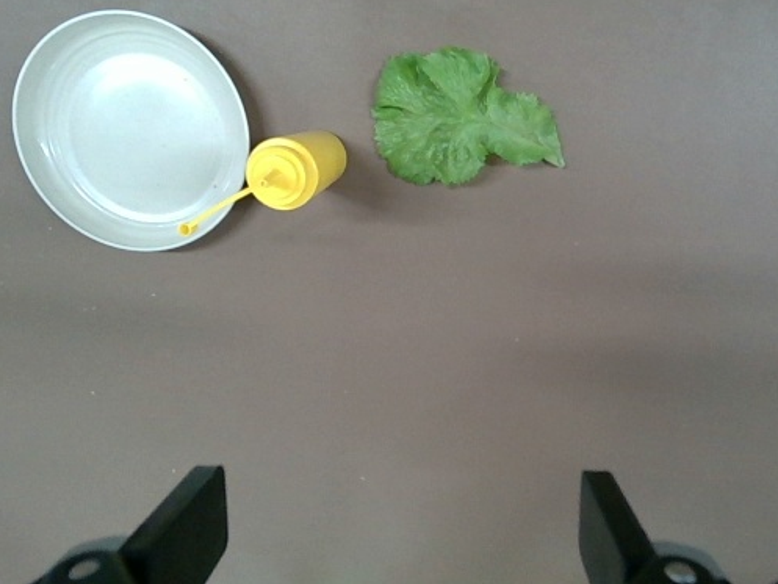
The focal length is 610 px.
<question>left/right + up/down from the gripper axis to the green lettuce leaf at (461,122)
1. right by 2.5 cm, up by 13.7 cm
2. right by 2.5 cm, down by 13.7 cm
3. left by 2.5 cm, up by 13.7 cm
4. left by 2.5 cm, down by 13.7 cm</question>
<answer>1</answer>
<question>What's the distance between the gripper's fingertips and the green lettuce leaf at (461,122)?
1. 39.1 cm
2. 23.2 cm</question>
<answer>1</answer>
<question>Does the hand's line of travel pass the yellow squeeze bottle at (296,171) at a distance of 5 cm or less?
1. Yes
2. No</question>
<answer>2</answer>
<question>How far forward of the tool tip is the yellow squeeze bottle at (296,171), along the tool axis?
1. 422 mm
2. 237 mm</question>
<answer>2</answer>
